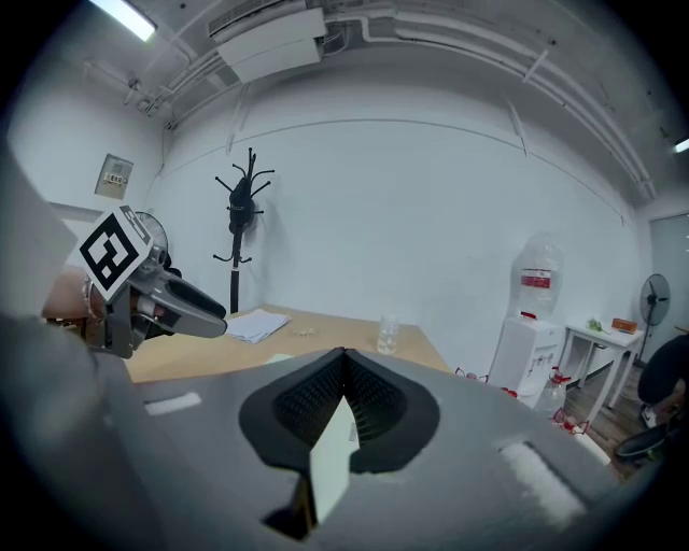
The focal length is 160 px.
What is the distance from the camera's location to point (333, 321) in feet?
2.818

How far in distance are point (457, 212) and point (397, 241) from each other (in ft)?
1.356

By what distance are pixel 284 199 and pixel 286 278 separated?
528 mm

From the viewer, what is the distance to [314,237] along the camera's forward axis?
0.973 m

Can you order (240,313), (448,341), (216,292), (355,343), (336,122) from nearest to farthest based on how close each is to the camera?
(355,343) → (240,313) → (448,341) → (336,122) → (216,292)

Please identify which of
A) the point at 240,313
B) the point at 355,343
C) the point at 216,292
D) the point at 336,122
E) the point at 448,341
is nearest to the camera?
the point at 355,343

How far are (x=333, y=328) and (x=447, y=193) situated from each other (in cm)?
100.8

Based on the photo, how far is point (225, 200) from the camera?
1.100 meters

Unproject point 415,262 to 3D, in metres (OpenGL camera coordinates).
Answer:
(0.395, 0.051, -0.876)

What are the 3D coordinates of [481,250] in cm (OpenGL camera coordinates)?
(81.8, 12.5, -80.4)

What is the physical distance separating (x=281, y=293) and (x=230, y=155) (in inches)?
52.62

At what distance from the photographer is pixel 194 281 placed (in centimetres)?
118.0

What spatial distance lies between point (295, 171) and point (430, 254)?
1021mm

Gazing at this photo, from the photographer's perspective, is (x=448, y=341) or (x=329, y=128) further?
(x=329, y=128)

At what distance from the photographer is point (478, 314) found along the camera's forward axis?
2.656 ft

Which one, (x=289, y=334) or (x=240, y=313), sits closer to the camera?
(x=289, y=334)

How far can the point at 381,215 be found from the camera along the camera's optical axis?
903mm

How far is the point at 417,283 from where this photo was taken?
87.5 centimetres

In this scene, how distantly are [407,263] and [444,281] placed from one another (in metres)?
0.242

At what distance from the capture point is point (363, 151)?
913 millimetres

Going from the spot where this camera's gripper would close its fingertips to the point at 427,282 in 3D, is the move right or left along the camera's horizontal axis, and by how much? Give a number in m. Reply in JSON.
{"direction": "right", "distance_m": 0.477}

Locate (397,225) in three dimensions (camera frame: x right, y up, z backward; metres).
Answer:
(0.301, 0.261, -0.889)

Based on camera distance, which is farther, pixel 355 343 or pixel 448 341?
pixel 448 341

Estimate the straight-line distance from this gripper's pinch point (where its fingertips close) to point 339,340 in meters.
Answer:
0.576

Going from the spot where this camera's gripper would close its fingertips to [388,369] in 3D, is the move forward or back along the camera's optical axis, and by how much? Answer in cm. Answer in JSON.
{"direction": "back", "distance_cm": 3.0}

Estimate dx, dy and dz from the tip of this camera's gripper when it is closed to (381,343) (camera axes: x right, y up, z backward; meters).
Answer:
(0.138, -0.208, -0.440)

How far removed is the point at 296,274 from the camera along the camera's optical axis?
99.8 centimetres
